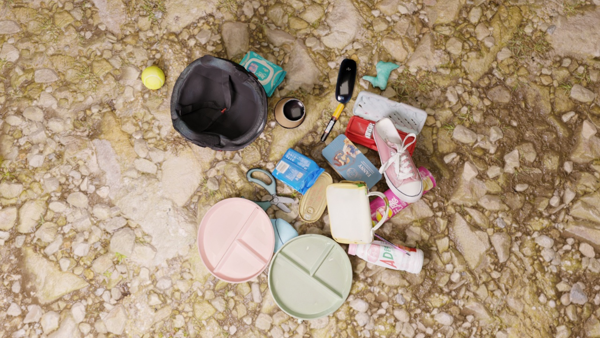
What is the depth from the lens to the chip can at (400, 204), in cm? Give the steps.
Opposite edges: (371, 218), (432, 175)
Physical size across the view: about 20.7 cm
Size in the image = sqrt((432 - 371)^2 + (218 - 175)^2) = 75 px
Focal length: about 430 px
Depth = focal length * physical size / size in the image = 430 * 20.7 / 75 = 118.7 cm
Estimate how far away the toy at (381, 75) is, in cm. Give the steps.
Opposite edges: (389, 61), (373, 87)
Physical size across the view: about 8.6 cm
Size in the image = sqrt((389 - 373)^2 + (87 - 61)^2) = 31 px
Depth = focal length * physical size / size in the image = 430 * 8.6 / 31 = 119.3 cm
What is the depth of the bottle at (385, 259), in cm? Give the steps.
Opposite edges: (348, 247), (423, 262)
Physical size across the view: about 20.7 cm
Size in the image = sqrt((423 - 348)^2 + (262 - 247)^2) = 76 px
Depth = focal length * physical size / size in the image = 430 * 20.7 / 76 = 117.1 cm
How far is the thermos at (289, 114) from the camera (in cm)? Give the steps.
Opposite edges: (273, 112), (306, 112)
Physical size across the view: about 8.9 cm
Size in the image = 306 - 273 = 33 px
Depth = focal length * physical size / size in the image = 430 * 8.9 / 33 = 116.0 cm
